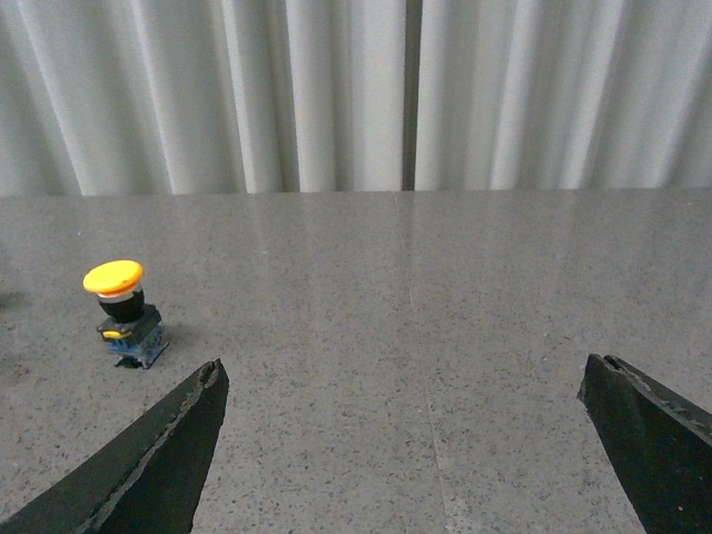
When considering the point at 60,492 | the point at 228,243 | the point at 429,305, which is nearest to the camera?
the point at 60,492

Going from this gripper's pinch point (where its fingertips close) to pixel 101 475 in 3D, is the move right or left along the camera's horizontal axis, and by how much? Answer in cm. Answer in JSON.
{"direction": "left", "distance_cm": 4.5}

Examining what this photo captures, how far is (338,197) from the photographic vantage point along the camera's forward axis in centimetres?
65.0

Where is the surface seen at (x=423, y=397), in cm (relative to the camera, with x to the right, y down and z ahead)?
(4.6, 8.7, 30.8)

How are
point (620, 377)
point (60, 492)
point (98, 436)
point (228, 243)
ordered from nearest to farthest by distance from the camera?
point (60, 492) < point (620, 377) < point (98, 436) < point (228, 243)

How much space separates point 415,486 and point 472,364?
0.114m

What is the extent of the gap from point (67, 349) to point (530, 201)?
57.7 cm

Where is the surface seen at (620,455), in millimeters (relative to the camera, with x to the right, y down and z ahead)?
(53, 37, 88)

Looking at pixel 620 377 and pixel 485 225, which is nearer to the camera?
pixel 620 377

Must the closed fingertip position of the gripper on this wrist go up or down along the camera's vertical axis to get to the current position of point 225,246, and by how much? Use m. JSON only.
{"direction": "up", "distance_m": 0.053}

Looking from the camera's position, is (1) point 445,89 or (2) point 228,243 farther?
(1) point 445,89

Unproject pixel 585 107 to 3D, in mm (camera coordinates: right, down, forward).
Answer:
(330, -238, 632)

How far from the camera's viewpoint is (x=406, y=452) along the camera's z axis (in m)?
0.270

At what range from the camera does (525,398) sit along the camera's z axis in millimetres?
304

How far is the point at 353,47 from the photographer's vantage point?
0.607 m

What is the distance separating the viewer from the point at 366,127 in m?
0.655

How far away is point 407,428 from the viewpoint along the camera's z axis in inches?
11.21

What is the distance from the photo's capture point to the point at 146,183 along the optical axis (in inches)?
28.26

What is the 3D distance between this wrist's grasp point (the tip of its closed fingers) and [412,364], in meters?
0.244

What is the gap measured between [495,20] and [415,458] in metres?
0.567

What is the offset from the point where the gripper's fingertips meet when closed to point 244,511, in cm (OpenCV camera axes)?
(-6.9, 10.8, 14.0)

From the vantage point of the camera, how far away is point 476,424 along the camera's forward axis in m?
0.286

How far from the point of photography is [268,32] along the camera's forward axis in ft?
1.981

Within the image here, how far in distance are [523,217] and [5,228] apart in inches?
26.70

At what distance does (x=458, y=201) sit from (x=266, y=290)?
32.6 centimetres

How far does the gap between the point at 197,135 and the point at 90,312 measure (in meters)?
0.353

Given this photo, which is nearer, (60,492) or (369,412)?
(60,492)
